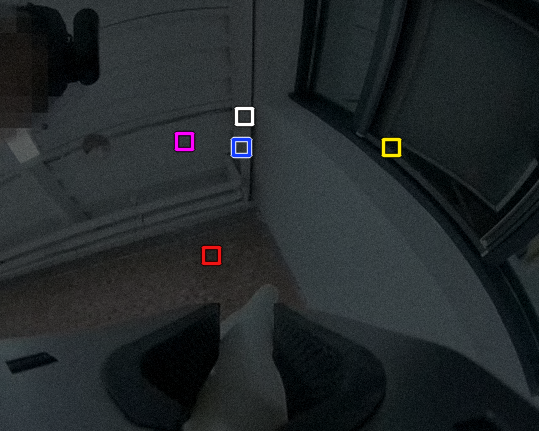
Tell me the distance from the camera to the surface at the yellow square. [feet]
2.7 ft.

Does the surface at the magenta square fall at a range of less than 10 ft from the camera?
Yes.

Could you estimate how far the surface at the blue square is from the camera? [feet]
5.2 ft.

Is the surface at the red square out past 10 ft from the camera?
No.

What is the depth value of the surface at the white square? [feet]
4.5 ft.

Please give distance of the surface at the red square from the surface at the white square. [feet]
4.1 ft.

